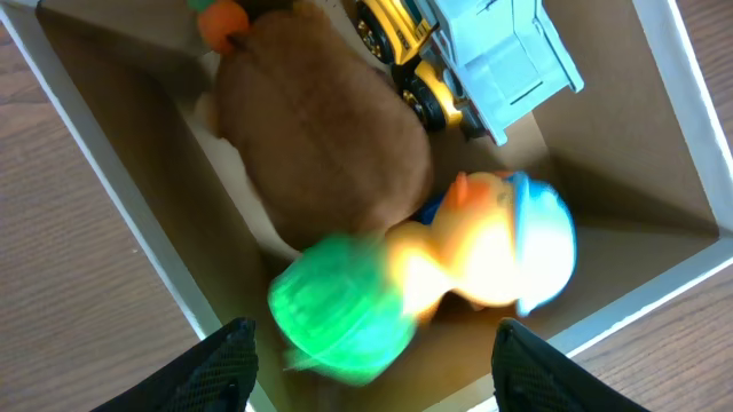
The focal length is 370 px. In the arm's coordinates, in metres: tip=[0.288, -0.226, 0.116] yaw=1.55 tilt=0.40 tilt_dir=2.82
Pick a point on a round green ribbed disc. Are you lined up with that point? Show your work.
Round green ribbed disc: pixel (347, 327)
Where the gripper would land: (353, 296)
Error right in the image ≈ -0.002 m
Error up in the image ≈ -0.011 m
Image right, in the arm's axes = (cos(yaw), sin(yaw)) = (cos(1.55), sin(1.55)) = (0.021, 1.000)
Image up, in the arm's axes = (-sin(yaw), cos(yaw)) = (-1.000, 0.021)
Move = error right * image right + error up * image up = -0.002 * (0.021, 1.000) + (-0.011) * (-1.000, 0.021) = (0.011, -0.002) m
Goal = tip + move = (0.288, -0.226) + (0.011, -0.002) = (0.299, -0.228) m
Distance to move = sqrt(0.011^2 + (-0.002)^2) = 0.011 m
Lined up (within 0.02 m)? 0.011 < 0.02, so yes
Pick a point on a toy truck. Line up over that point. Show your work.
Toy truck: pixel (477, 50)
Where the gripper would land: (353, 296)
Error right in the image ≈ 0.050 m
Error up in the image ≈ 0.092 m
Image right, in the arm's axes = (cos(yaw), sin(yaw)) = (cos(1.55), sin(1.55)) = (0.021, 1.000)
Image up, in the arm's axes = (-sin(yaw), cos(yaw)) = (-1.000, 0.021)
Move = error right * image right + error up * image up = 0.050 * (0.021, 1.000) + 0.092 * (-1.000, 0.021) = (-0.091, 0.052) m
Goal = tip + move = (0.288, -0.226) + (-0.091, 0.052) = (0.197, -0.174) m
Distance to move = sqrt((-0.091)^2 + 0.052^2) = 0.105 m
Lined up before the move (within 0.02 m)? 0.105 >= 0.02, so no
